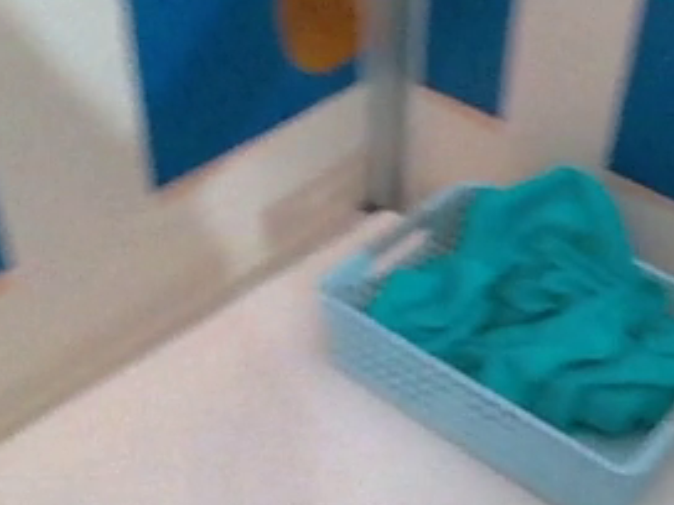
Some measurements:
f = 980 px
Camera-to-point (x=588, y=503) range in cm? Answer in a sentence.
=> Point (x=588, y=503) has a depth from the camera of 67.8 cm.
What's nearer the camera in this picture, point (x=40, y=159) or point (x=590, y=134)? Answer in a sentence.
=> In the comparison between point (x=40, y=159) and point (x=590, y=134), the closer to the camera is point (x=40, y=159).
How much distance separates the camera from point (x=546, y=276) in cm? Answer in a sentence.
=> The z-distance from the camera to point (x=546, y=276) is 76.9 cm.
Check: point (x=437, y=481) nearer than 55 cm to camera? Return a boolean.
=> False
